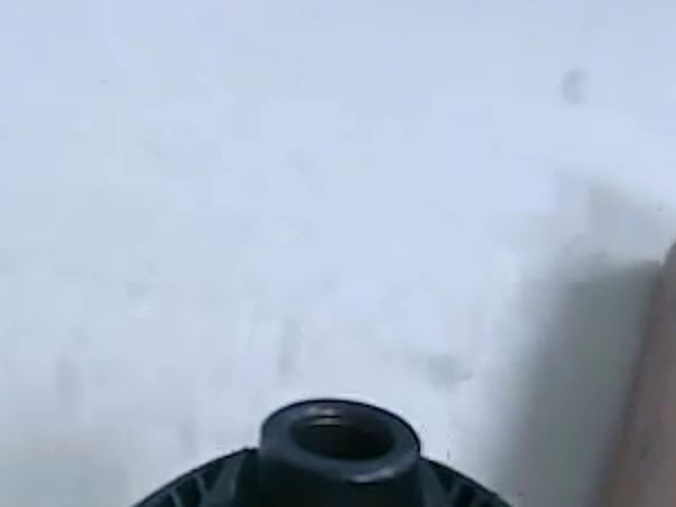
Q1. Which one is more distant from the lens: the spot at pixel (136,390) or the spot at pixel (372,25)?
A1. spot at pixel (372,25)

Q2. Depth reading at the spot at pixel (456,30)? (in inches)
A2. 13.2

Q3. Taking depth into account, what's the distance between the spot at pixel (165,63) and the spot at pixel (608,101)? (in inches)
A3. 5.6

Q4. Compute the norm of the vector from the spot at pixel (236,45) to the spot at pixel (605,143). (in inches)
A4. 4.6

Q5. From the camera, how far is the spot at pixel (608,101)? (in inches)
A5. 12.9

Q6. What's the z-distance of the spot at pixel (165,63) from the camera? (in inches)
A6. 11.4

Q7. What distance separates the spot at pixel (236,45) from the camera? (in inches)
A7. 11.9

